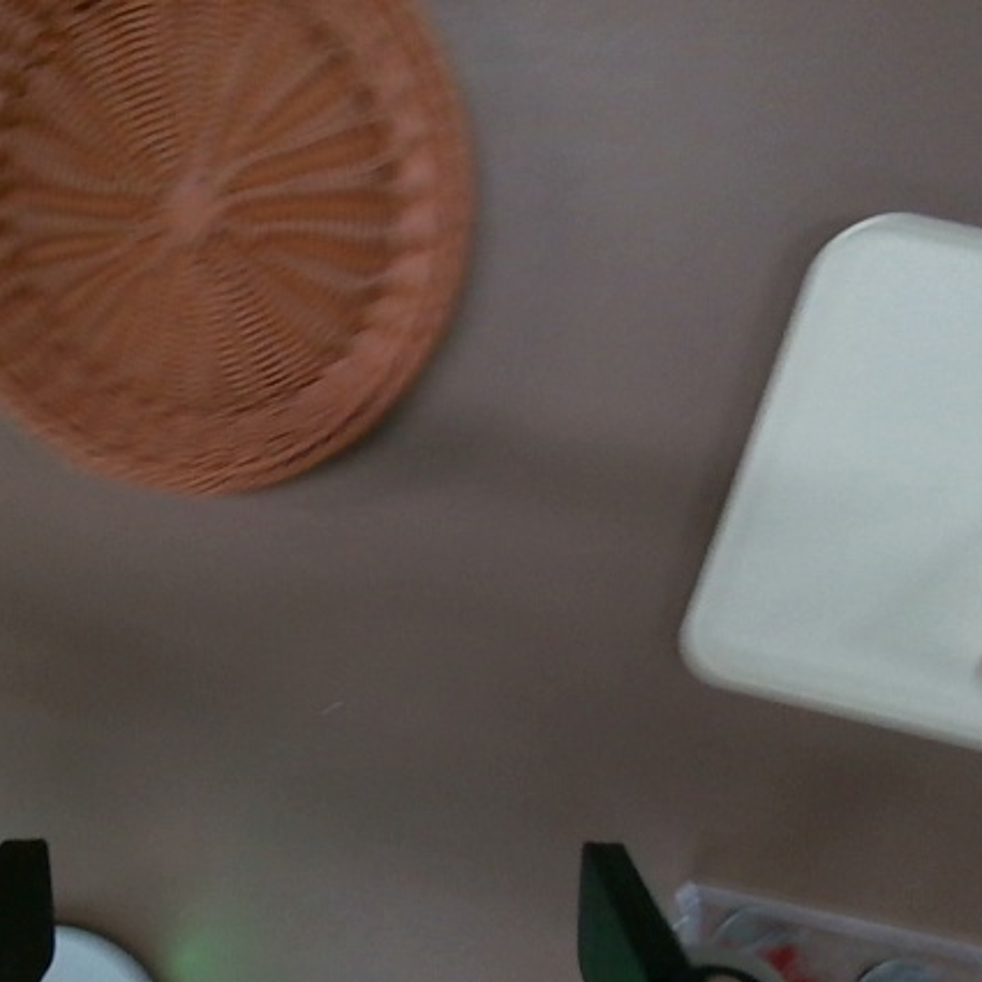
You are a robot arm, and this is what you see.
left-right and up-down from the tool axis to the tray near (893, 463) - Right: 285 mm, up: 54 mm.
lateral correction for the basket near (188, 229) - Left.
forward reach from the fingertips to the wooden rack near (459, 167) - Not in view.
